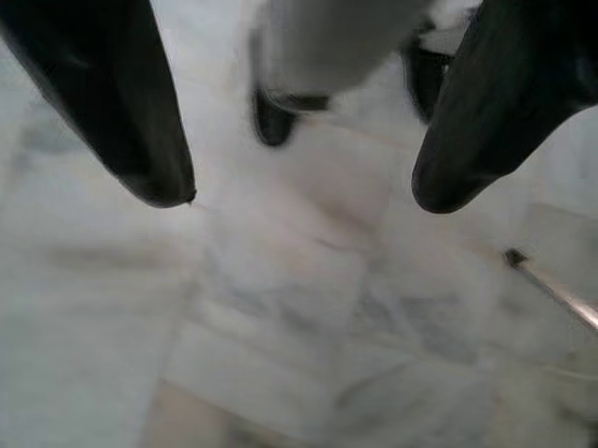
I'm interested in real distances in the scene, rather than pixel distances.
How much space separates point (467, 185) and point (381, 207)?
22.97 inches

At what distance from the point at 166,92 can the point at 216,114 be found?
56.3 cm

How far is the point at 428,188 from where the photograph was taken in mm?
97

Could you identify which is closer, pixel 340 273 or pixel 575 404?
pixel 340 273

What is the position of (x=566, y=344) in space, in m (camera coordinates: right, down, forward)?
(0.585, 0.264, 0.808)

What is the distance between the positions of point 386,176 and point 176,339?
45.5 centimetres

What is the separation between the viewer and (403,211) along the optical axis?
26.21 inches

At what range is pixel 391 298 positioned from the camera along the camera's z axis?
2.225 ft

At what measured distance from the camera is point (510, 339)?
787 mm

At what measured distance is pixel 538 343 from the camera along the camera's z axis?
2.623ft

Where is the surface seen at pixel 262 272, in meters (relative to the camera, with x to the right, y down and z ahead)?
(-0.062, 0.082, 0.636)

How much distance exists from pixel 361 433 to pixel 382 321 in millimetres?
252

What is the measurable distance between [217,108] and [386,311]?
0.460 meters

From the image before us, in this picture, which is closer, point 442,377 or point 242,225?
point 242,225

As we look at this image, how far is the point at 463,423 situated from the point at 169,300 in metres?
0.672

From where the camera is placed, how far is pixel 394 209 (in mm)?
662

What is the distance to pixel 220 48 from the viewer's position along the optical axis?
0.607 m

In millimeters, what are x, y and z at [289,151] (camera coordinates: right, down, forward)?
(-16, -121, 630)

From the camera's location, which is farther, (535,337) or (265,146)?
(535,337)

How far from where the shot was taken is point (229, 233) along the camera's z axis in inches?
24.65

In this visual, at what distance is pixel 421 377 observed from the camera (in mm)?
748
